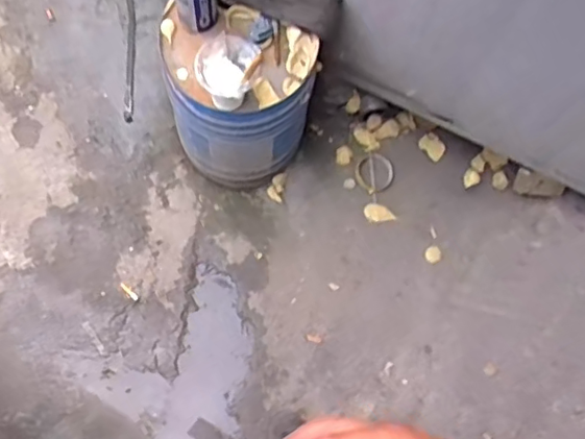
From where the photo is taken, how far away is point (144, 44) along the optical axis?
4.692 ft

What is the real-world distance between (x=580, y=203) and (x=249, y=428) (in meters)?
0.867

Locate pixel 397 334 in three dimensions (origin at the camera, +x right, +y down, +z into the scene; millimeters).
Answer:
(220, 253, 1277)

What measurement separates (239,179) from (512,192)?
2.033 ft

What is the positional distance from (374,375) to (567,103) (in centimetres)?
61.8

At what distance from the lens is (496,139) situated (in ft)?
4.145

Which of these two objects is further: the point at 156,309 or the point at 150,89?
the point at 150,89

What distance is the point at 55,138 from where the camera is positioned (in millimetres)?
1333

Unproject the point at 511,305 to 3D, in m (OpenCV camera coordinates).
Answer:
(0.453, 0.190, 1.286)

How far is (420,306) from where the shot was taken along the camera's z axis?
1.303 m

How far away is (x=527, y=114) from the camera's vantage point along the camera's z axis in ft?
3.870

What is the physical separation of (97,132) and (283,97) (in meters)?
0.543

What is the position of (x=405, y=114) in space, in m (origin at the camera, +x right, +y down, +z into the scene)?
(0.243, -0.223, 1.411)

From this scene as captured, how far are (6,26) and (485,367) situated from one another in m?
1.317

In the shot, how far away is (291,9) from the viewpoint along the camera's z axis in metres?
1.009

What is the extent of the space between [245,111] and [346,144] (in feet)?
1.446

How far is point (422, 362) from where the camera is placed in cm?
126.4

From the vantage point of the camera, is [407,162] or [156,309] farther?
[407,162]

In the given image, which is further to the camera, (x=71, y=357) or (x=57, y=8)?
(x=57, y=8)

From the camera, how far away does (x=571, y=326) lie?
125.9 centimetres

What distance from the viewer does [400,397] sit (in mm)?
1245
